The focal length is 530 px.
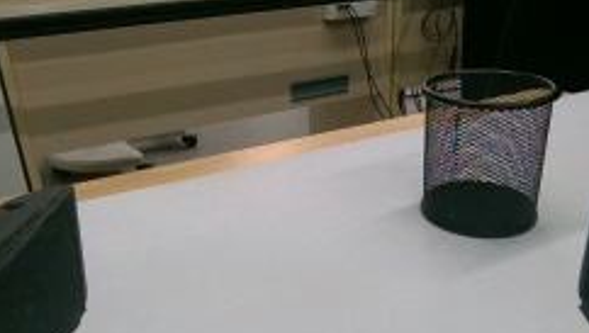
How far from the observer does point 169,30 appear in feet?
4.685

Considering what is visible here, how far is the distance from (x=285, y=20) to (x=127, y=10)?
58.1 centimetres

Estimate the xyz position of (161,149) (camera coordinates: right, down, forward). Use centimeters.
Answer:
(-56.4, -7.2, 221.4)

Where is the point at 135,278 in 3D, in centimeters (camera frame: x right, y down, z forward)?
(-10.3, 7.2, 33.4)

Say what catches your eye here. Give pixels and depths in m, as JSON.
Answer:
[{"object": "cup", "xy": [487, 149], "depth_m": 0.343}]

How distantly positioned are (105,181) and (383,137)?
29.5 cm

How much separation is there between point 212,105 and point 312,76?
13.12 inches

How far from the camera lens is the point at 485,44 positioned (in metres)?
1.543

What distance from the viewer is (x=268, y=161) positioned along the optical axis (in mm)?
517

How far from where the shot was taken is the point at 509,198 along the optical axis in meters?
0.356

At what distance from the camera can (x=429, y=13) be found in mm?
1759

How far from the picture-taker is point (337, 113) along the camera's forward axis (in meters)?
2.041

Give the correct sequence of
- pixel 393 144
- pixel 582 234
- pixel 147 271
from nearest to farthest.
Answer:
pixel 147 271 → pixel 582 234 → pixel 393 144

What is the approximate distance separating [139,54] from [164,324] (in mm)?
1248

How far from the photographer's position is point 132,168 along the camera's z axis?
6.494 feet

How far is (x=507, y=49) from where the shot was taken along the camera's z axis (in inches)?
59.15

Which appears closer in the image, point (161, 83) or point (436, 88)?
point (436, 88)

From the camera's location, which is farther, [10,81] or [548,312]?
[10,81]
